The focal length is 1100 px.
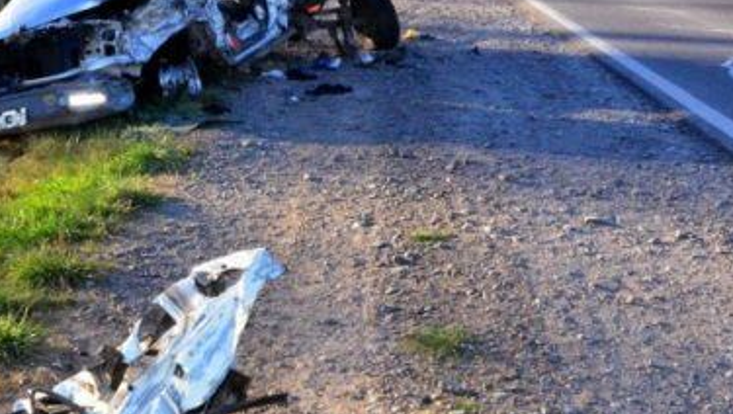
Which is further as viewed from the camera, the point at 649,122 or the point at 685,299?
the point at 649,122

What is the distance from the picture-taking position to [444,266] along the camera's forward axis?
5.13m

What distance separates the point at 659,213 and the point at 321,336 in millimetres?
2490

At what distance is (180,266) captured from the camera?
5123 millimetres

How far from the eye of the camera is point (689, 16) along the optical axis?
15228 millimetres

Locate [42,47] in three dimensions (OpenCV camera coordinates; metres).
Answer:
(-2.58, -1.27, 8.53)

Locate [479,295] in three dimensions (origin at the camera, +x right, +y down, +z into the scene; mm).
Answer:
(479, 380, 4801)

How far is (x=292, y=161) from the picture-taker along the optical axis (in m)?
7.18

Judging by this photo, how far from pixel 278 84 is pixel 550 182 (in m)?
3.79

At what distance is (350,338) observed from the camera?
4336 millimetres

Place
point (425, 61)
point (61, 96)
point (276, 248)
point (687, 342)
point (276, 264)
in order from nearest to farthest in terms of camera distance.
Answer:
point (276, 264)
point (687, 342)
point (276, 248)
point (61, 96)
point (425, 61)

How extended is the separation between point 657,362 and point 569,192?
236cm

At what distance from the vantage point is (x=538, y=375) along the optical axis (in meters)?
4.04

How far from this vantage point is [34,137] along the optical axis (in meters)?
8.57

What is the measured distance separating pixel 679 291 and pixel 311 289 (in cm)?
158

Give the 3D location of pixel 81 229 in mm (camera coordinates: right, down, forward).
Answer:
(-1479, 117, 5584)

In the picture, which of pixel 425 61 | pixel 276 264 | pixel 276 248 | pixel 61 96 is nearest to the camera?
pixel 276 264

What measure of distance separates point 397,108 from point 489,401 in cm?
521

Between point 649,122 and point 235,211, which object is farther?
point 649,122

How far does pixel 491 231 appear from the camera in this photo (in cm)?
569

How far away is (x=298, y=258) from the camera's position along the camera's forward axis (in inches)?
207

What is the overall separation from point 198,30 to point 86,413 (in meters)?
5.92
